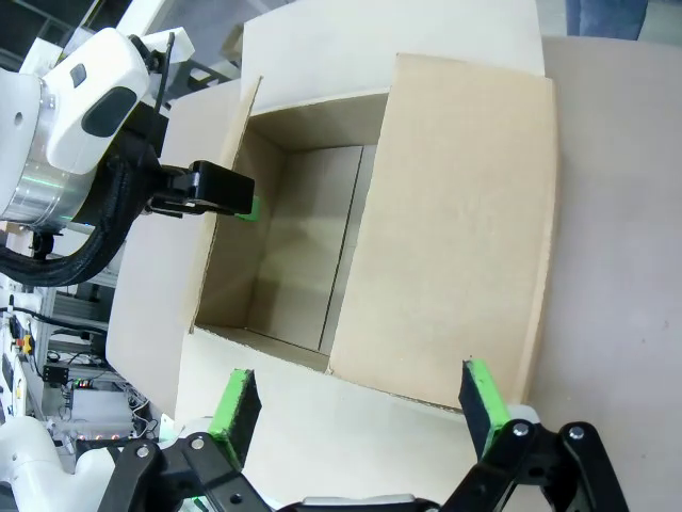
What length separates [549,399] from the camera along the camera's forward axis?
0.284m

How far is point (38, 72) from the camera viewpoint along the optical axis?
3.052 metres

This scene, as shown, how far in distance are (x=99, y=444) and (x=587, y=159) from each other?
7.202 ft

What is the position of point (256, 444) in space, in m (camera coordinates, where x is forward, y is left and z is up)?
(0.325, 0.080, -0.166)

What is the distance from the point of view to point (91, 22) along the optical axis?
162.08 inches

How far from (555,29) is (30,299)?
2600 mm

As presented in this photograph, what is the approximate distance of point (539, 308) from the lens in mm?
214

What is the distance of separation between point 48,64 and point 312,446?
16.870 feet

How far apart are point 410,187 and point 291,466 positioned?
247 mm

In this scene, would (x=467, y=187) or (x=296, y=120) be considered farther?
(x=296, y=120)

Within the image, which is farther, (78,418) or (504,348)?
(78,418)

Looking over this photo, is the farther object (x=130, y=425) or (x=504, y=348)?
(x=130, y=425)

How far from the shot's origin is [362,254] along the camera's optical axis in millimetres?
247

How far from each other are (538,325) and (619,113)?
25.0 centimetres

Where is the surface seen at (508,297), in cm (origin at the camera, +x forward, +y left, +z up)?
(21.9, -10.2, -1.9)

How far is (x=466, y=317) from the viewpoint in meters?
0.224

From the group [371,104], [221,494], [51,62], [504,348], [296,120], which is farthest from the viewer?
[51,62]

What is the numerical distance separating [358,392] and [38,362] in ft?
6.383

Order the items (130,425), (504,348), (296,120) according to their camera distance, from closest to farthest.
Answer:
(504,348) → (296,120) → (130,425)

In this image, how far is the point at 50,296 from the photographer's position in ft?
4.928

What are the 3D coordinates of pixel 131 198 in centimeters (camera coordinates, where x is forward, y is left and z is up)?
(20.2, 12.5, 4.0)

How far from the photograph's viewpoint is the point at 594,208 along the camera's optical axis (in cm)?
29.3

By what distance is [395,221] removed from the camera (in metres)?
0.244
